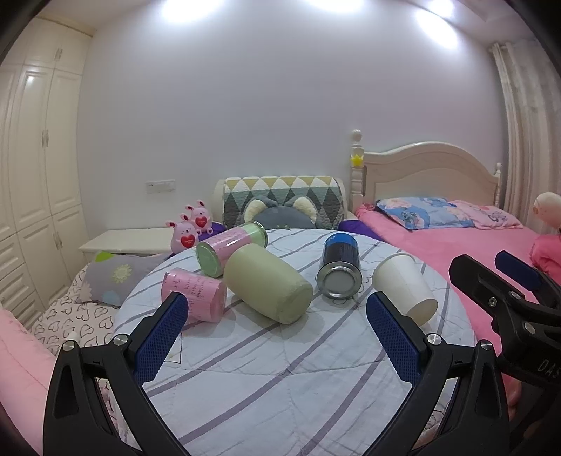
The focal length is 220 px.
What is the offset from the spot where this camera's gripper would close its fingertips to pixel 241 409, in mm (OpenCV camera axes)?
(-29, 118, 7)

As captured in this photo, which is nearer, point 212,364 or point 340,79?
point 212,364

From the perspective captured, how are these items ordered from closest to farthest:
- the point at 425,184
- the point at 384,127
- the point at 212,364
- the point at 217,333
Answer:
1. the point at 212,364
2. the point at 217,333
3. the point at 384,127
4. the point at 425,184

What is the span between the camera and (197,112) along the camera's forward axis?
46.25 inches

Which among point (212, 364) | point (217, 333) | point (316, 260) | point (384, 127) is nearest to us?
point (212, 364)

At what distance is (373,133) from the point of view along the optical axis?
3.966 feet

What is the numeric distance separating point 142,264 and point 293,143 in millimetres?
1099

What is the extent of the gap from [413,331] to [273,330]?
7.86 inches

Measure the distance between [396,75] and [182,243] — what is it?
166.8 centimetres

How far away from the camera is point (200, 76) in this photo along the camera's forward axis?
1085 millimetres

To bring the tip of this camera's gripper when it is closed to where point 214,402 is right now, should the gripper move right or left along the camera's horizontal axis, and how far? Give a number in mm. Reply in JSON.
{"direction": "left", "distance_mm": 54}

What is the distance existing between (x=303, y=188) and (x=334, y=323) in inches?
40.00

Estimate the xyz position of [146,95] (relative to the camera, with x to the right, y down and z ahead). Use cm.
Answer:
(-92.4, -96.0, 111.2)

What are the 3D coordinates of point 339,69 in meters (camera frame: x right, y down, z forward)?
(0.409, -1.033, 1.060)

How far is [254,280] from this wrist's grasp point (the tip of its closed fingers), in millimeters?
130

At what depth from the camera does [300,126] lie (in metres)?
1.207

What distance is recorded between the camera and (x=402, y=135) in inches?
47.38

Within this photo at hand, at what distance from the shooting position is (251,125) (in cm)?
120.9

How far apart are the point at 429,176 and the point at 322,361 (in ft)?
5.390

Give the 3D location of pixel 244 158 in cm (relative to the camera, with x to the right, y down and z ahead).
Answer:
(-19.1, -44.6, 128.2)

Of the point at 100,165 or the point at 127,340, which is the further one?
the point at 100,165

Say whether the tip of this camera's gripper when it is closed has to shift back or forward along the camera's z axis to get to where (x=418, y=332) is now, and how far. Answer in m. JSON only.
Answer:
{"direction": "back", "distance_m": 0.064}

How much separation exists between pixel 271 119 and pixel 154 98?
864mm

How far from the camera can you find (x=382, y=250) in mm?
438

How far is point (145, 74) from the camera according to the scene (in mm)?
1048

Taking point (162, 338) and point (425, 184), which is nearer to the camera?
point (162, 338)

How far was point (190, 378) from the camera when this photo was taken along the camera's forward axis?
165 millimetres
